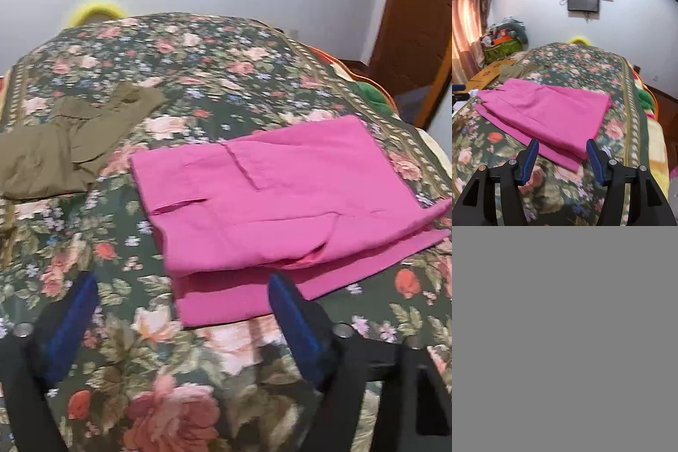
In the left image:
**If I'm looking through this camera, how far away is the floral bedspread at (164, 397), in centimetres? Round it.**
About 13 cm

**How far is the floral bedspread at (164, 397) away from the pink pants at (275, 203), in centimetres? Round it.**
About 18 cm

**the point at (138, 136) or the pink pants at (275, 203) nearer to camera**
The pink pants at (275, 203)

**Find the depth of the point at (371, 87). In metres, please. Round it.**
About 0.48 m

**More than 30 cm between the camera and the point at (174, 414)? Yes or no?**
No

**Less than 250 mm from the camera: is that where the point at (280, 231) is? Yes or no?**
Yes

